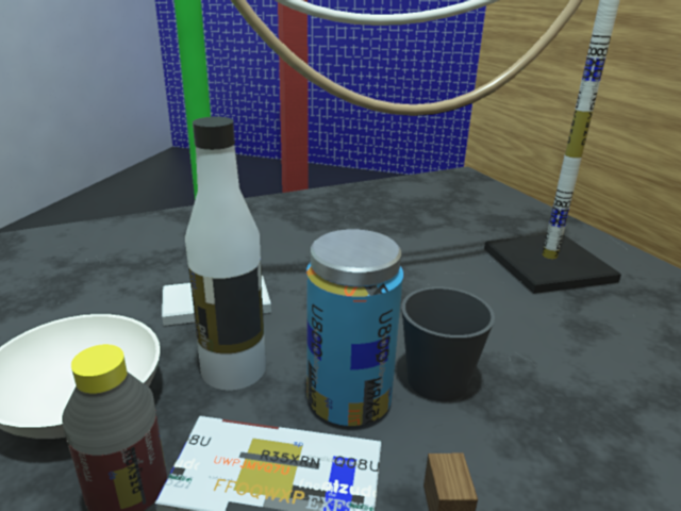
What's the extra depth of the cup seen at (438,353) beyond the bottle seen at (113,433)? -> 12.7 centimeters.
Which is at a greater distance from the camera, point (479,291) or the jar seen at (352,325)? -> Point (479,291).
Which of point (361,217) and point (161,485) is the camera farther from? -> Point (361,217).
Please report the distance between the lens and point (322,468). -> 31.2 centimeters.
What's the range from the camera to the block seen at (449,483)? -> 35.5 centimeters.
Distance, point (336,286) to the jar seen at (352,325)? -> 3.1 centimeters.
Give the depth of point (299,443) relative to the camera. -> 32.8 centimeters.
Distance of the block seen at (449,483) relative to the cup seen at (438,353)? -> 10.9 centimeters.
